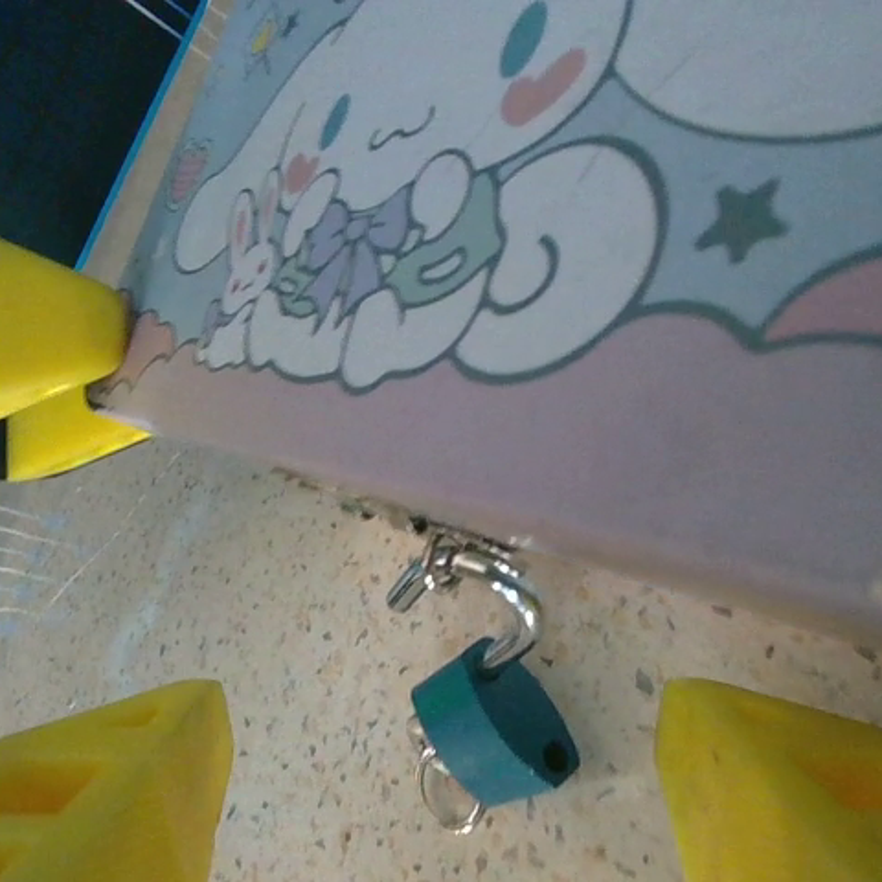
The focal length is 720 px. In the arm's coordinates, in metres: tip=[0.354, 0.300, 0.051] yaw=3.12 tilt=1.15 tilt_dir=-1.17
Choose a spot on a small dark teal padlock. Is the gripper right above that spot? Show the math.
Small dark teal padlock: pixel (487, 730)
Going straight down, the gripper lands at: (609, 745)
Error right in the picture ≈ -0.009 m
Error up in the picture ≈ 0.002 m
Picture right, in the arm's axes = (cos(yaw), sin(yaw)) = (cos(3.12), sin(3.12)) = (-1.000, 0.022)
Picture up, in the arm's axes = (-sin(yaw), cos(yaw)) = (-0.022, -1.000)
Move = error right × picture right + error up × picture up = -0.009 × (-1.000, 0.022) + 0.002 × (-0.022, -1.000) = (0.009, -0.002) m
Goal = tip + move = (0.354, 0.300) + (0.009, -0.002) = (0.363, 0.298) m
Length of the move = √(0.009² + (-0.002)²) = 0.009 m
Lined up (within 0.02 m)? 0.009 < 0.02, so yes
